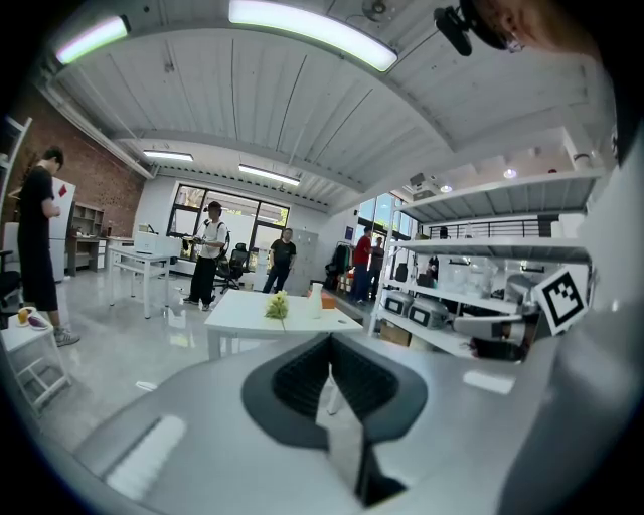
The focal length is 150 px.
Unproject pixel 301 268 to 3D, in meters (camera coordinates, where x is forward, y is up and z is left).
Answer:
(4.070, -0.276, 0.650)

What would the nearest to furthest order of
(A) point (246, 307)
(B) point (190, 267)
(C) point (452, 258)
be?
(A) point (246, 307)
(C) point (452, 258)
(B) point (190, 267)

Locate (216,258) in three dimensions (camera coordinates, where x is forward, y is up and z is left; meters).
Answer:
(2.157, -0.001, 1.758)

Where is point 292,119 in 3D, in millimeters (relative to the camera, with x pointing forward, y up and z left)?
(1588, 1863, 442)

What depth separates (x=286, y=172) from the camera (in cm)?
304.4

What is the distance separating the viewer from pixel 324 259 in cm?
474.6

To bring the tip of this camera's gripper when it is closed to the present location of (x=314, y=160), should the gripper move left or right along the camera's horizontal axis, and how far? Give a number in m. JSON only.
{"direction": "left", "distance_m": 0.207}

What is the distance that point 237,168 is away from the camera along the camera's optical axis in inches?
118.10

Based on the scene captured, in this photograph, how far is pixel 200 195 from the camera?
3.528 m

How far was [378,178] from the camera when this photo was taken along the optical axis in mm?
2714

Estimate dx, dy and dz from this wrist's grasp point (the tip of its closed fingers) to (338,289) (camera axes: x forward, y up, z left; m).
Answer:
(4.212, -0.854, -0.376)

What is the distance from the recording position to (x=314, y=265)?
4.621 metres

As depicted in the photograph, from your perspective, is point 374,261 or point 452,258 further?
point 374,261

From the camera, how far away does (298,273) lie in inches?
159.11

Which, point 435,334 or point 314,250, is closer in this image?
point 435,334

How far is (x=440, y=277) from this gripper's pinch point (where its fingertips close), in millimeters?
1332

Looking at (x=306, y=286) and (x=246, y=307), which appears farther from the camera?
(x=306, y=286)

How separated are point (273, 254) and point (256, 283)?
1216 mm

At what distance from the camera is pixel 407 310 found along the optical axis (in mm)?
1400

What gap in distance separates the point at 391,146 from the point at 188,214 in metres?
5.225

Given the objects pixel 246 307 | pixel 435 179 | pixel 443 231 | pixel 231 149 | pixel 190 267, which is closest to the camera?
pixel 246 307

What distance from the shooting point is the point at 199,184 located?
10.968 feet

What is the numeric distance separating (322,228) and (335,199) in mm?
1013

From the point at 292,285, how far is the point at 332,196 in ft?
8.750

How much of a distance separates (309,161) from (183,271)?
429.7cm

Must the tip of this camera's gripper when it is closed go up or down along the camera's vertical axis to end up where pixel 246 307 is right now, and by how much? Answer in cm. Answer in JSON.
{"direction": "down", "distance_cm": 22.7}

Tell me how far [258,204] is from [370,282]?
3858 mm
